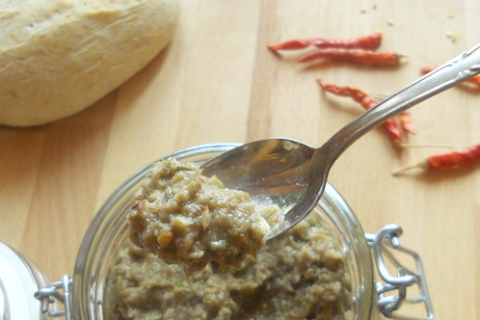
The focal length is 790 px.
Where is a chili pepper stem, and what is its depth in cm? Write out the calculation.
Location: (423, 146)
Edges: (398, 145), (453, 146)
Apparent size = √((453 − 398)² + (146 − 145)²) = 55 px
True size ≈ 2.4 cm
Distance = focal length × true size / apparent size = 790 × 2.4 / 55 = 34.5 cm
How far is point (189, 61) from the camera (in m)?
0.36
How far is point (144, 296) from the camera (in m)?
0.26
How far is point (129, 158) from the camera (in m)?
0.34
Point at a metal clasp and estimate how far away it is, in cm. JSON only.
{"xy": [399, 280], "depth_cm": 24.8}
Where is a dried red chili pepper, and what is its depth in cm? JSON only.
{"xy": [467, 152], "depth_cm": 33.2}
